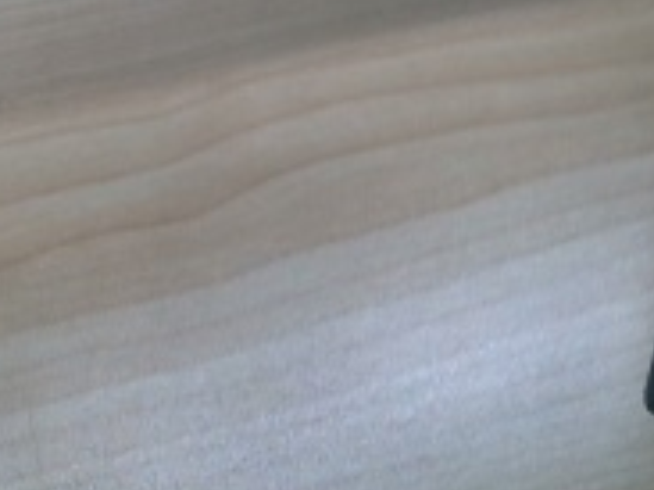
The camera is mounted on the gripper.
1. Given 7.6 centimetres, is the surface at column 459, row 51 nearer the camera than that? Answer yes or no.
no
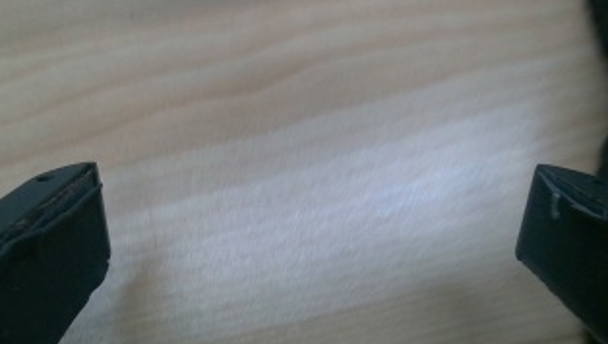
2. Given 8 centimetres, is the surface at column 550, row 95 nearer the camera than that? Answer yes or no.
no
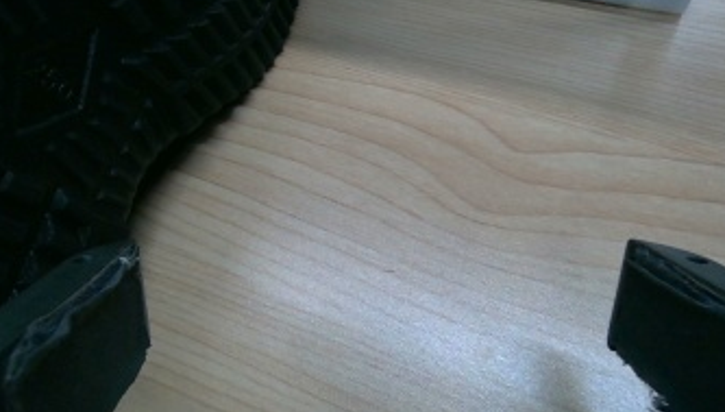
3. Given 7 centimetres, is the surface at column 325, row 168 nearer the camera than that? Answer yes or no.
no
